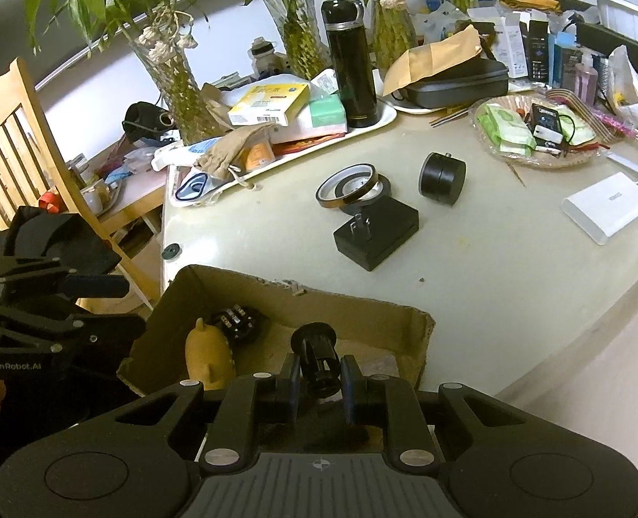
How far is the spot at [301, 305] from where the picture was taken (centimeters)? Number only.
27.7
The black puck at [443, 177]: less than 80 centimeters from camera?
yes
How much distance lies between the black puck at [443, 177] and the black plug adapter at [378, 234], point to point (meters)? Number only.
0.107
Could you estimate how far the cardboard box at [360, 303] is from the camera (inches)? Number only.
9.4
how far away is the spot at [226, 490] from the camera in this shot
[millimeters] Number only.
44
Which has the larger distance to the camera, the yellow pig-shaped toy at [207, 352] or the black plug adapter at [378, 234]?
black plug adapter
